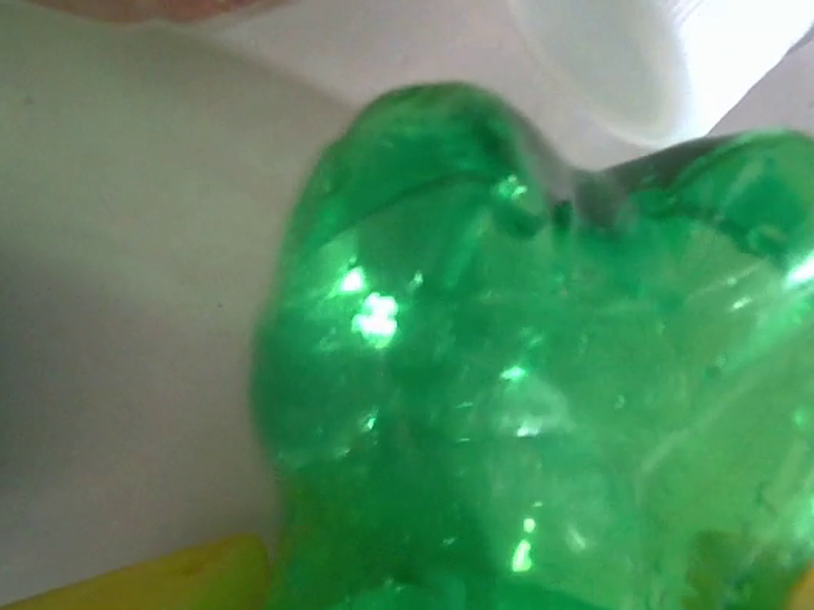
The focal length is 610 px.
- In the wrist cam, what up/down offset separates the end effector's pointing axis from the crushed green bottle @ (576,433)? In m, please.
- 0.033 m up
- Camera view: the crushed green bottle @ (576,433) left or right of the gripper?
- right
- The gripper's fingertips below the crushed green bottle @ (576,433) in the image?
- yes
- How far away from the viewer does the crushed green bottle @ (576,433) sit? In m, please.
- 0.068 m
